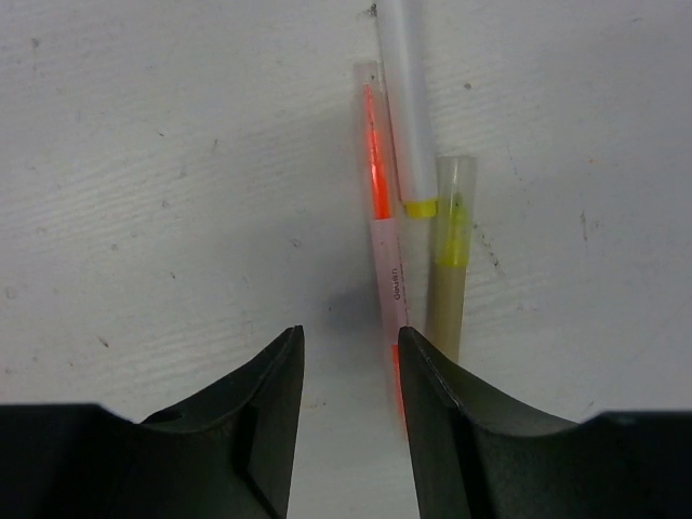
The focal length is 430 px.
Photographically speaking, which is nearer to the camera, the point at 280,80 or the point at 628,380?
the point at 280,80

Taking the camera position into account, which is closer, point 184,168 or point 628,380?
point 184,168

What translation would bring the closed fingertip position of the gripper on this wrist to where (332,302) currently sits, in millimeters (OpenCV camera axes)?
(-7, -4, 17)

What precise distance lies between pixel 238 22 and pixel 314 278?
0.092m

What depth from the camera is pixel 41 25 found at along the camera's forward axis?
5.55 inches

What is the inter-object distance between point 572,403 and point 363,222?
0.118 m

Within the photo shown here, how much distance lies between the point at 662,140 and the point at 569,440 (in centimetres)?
15.7

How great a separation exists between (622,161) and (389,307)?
0.328 feet

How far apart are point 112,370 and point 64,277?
42mm

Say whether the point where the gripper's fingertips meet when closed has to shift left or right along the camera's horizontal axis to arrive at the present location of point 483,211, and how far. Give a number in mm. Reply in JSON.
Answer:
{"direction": "right", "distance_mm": 49}

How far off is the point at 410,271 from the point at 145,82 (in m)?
0.115

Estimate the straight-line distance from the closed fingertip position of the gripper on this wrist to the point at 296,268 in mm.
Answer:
30

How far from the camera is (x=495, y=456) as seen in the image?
5.0 centimetres

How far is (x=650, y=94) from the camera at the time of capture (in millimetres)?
147

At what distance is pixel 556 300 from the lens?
16.6 centimetres

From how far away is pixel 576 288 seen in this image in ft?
0.542

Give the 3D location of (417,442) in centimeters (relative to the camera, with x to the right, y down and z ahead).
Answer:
(1.6, 4.5, 10.7)

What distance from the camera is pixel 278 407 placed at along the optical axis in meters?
0.097

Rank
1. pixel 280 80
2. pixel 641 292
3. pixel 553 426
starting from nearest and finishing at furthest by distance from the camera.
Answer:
pixel 553 426 → pixel 280 80 → pixel 641 292

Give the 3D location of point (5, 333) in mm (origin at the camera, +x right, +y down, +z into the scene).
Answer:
(-140, 27, 169)

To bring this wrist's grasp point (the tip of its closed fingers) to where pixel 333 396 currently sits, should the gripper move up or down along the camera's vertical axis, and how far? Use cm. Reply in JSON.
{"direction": "down", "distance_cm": 3.6}

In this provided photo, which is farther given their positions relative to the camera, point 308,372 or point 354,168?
point 308,372

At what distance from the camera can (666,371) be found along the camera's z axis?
175 mm

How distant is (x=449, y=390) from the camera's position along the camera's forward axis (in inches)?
3.48

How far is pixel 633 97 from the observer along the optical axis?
147 mm

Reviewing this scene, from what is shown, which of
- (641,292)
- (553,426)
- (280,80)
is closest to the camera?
(553,426)

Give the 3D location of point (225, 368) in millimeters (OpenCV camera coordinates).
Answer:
(-53, 42, 173)
